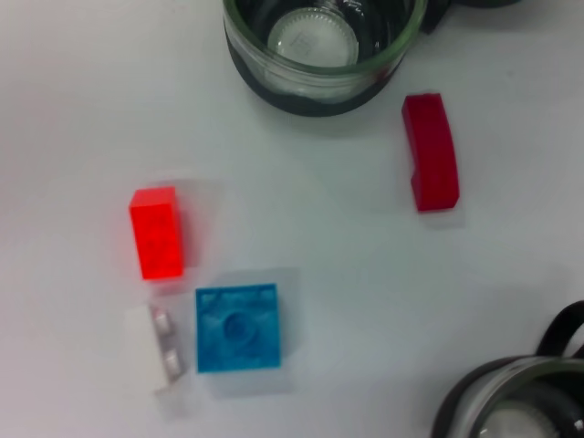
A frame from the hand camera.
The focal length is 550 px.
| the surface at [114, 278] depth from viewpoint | 9 in. |
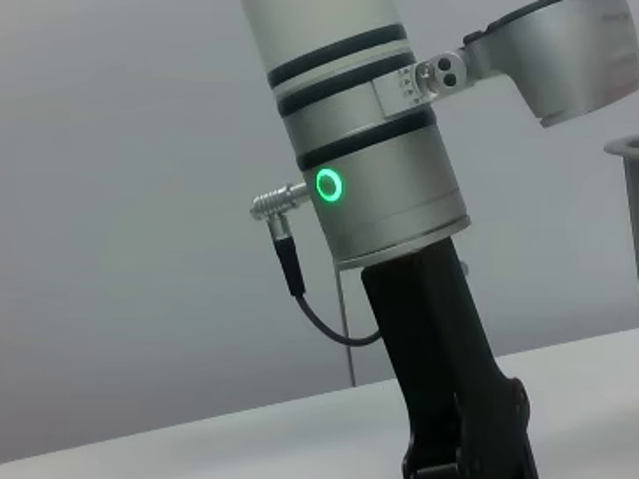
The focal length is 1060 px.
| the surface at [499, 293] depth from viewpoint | 36 in. |
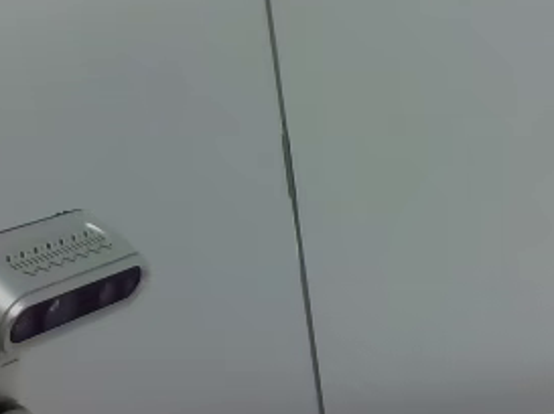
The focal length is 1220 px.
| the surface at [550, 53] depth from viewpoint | 35 in. |
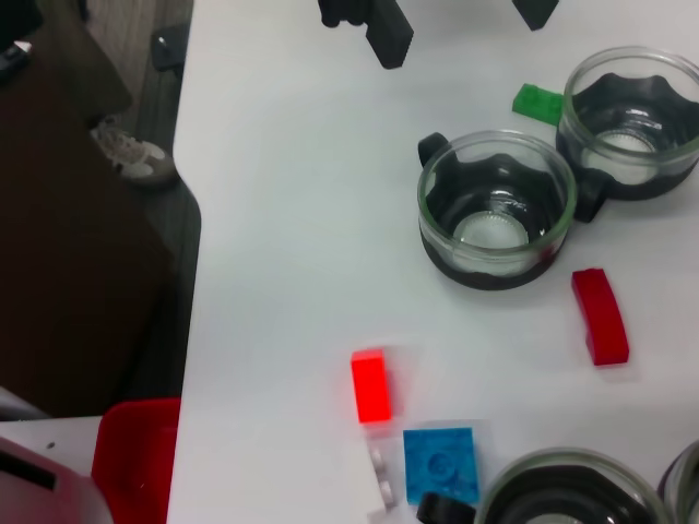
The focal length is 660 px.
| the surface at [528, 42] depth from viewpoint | 17 in. |
